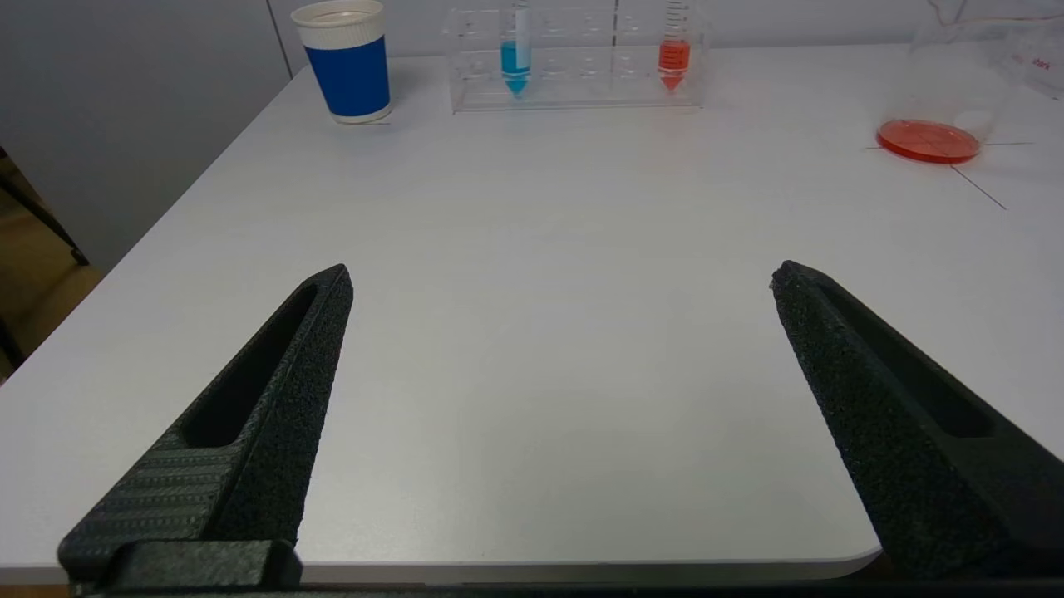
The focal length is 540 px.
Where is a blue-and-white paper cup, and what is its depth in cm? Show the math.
Position in the image: (345, 75)
Endpoints: (311, 64), (386, 58)
Apparent span = √((386 - 311)² + (64 - 58)²) = 75 px
Actual span ≈ 6.4 cm
Depth = focal length × actual span / apparent span = 540 × 6.4 / 75 = 46.1 cm
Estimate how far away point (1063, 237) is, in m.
0.341
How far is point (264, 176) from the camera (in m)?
0.436
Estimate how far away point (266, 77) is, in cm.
69.3
